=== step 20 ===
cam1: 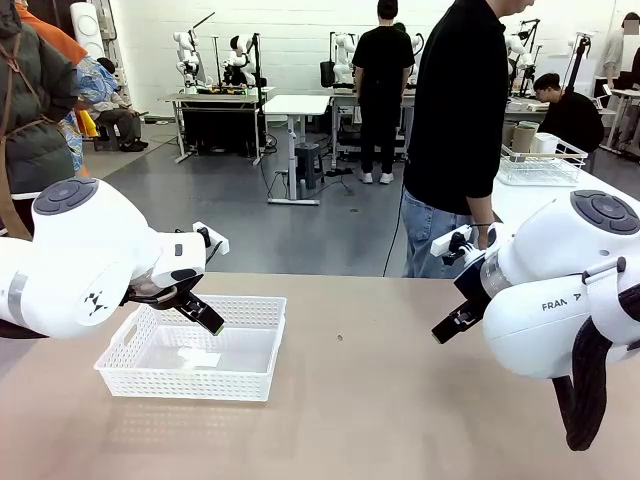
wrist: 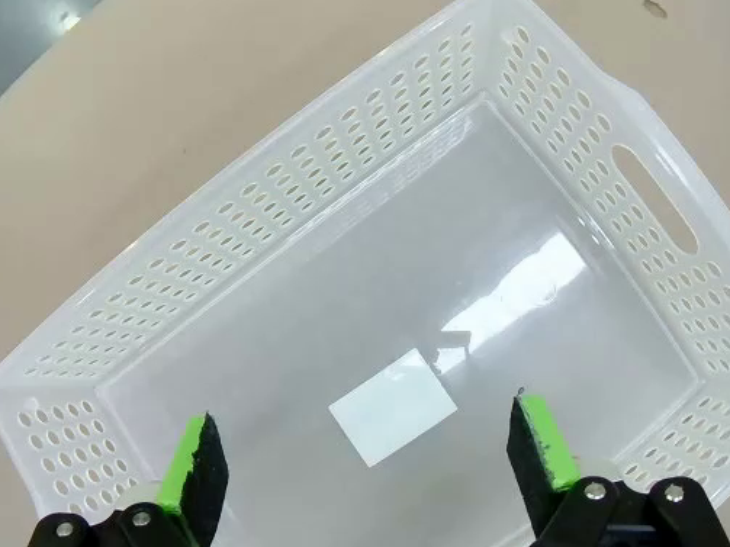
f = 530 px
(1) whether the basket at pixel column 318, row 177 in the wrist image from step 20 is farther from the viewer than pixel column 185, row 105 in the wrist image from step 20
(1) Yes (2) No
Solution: 2
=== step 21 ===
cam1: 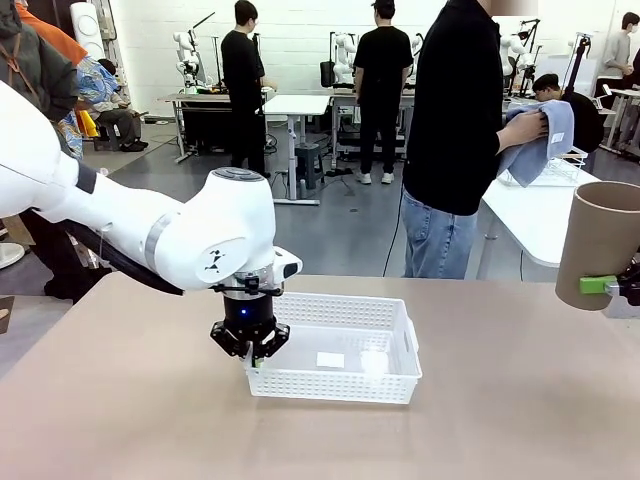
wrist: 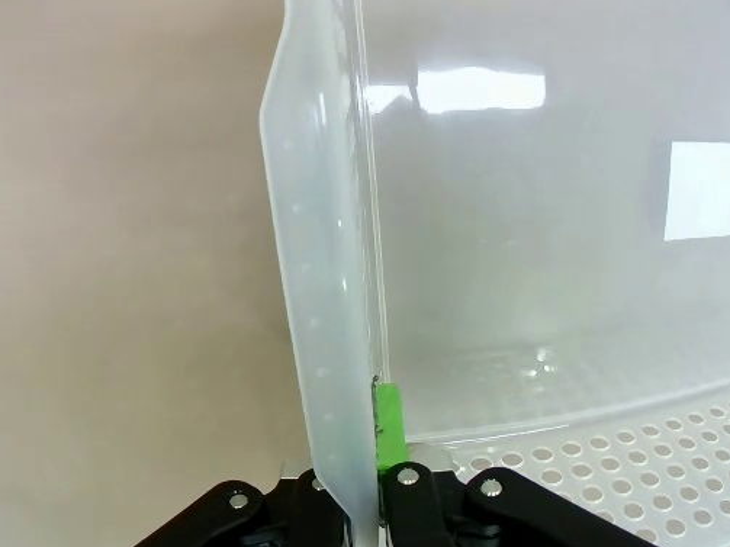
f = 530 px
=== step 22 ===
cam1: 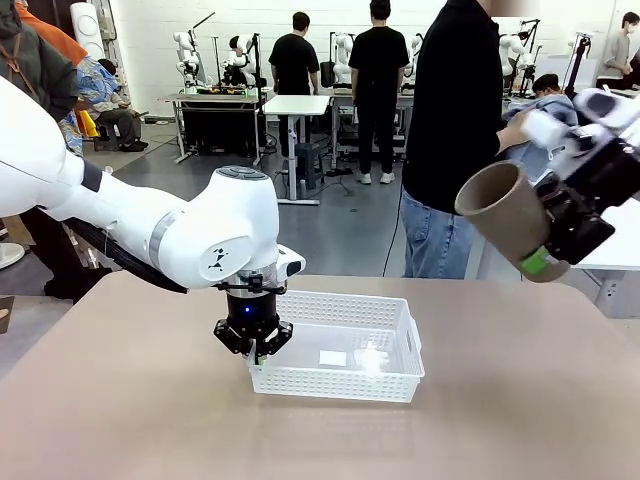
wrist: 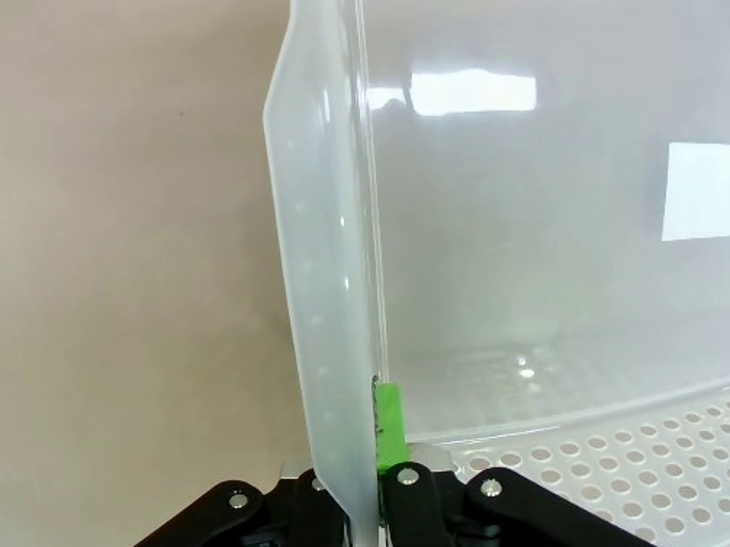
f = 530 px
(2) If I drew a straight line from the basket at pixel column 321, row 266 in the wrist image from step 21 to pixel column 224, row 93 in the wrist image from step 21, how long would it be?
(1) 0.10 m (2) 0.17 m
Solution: 1
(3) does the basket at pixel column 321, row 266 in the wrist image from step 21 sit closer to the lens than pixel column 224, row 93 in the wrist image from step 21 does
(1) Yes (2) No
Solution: 1
